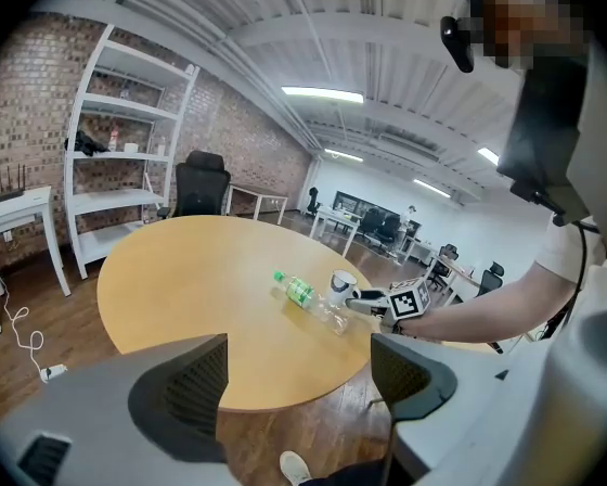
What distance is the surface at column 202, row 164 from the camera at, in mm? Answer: 1285 mm.
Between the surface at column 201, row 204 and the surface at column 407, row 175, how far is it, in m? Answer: 5.92 m.
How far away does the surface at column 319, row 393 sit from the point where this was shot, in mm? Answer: 217 mm.
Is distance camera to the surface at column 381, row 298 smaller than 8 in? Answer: No.
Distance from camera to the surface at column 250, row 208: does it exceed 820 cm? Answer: No.
